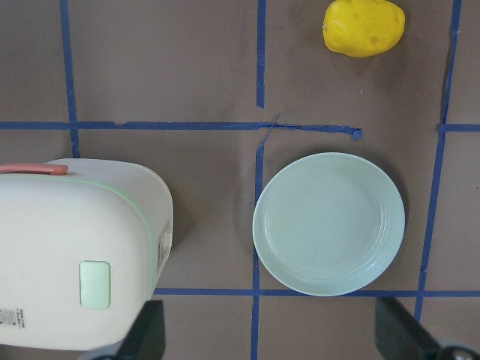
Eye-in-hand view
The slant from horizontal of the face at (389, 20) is 13°.
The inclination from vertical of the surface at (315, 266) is 83°.
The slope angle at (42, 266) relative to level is 1°.
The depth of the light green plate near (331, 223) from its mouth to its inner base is 15 mm.
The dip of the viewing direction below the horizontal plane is 77°.
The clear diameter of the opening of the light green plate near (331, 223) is 185 mm.
